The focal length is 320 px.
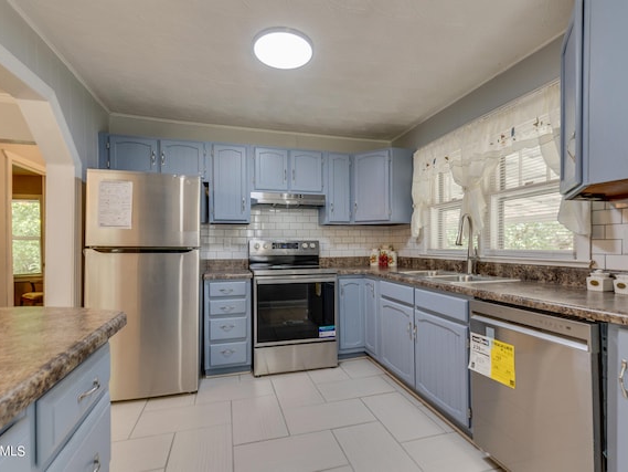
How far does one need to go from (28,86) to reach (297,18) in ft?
5.18

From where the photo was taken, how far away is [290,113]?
122 inches

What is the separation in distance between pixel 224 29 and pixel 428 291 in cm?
207

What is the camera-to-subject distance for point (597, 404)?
1167 millimetres

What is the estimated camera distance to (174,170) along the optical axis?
10.0 ft

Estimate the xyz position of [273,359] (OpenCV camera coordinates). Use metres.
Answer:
(-0.36, 1.11, 2.85)

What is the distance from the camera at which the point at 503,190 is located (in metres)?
2.33

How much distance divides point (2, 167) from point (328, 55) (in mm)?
4073

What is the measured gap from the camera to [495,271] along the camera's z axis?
92.9 inches

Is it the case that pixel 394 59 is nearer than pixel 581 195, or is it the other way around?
pixel 581 195

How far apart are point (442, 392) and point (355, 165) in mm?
2365

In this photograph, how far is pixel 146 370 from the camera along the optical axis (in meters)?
2.45

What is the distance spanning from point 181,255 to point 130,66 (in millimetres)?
1404

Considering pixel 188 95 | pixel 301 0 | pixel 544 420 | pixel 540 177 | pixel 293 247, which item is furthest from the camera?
pixel 293 247

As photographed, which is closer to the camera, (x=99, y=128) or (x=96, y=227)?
(x=96, y=227)

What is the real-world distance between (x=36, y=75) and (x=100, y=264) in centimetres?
125

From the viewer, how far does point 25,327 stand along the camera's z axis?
941 millimetres

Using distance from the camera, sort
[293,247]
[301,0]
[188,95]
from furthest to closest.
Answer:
[293,247] > [188,95] > [301,0]

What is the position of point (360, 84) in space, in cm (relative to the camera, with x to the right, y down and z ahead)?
(37, -121, 253)

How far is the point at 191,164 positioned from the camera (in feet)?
10.1

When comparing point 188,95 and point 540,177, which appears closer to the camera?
point 540,177

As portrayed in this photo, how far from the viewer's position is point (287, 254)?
3.47m

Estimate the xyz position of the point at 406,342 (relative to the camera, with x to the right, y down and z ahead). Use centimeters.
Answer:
(72, 81, 242)
